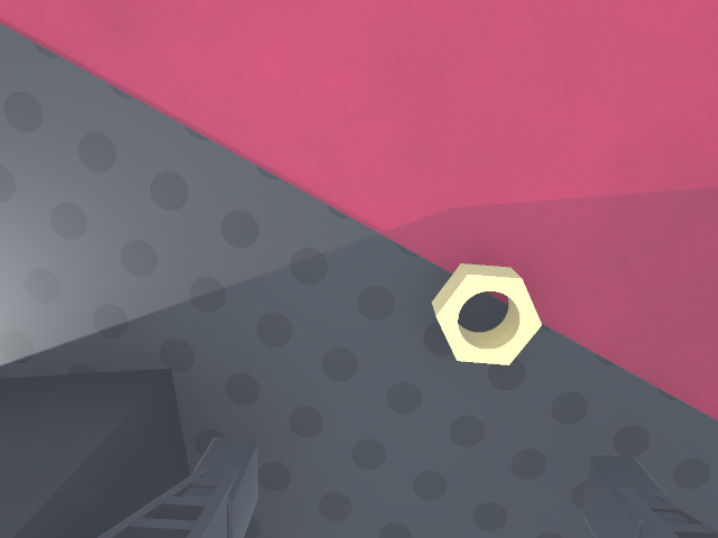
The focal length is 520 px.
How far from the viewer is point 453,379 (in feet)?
0.407

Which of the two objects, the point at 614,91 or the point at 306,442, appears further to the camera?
the point at 306,442

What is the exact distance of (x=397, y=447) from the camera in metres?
0.129

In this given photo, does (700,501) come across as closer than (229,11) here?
No

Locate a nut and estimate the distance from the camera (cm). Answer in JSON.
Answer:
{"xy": [495, 339], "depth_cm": 11.5}

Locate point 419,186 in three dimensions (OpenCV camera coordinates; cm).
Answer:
(1.3, -1.8, 11.5)

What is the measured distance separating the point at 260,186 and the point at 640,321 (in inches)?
3.59

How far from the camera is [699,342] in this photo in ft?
0.394

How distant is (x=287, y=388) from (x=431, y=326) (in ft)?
0.124

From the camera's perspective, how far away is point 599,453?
12.7cm

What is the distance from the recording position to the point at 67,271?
0.122 meters

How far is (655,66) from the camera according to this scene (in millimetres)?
107

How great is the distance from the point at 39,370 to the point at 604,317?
5.33 inches

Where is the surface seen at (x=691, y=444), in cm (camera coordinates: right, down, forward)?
(8.0, 4.2, 12.5)

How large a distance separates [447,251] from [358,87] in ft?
0.132

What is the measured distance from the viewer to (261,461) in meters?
0.132

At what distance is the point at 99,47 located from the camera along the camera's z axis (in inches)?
4.36

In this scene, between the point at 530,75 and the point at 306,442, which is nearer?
the point at 530,75
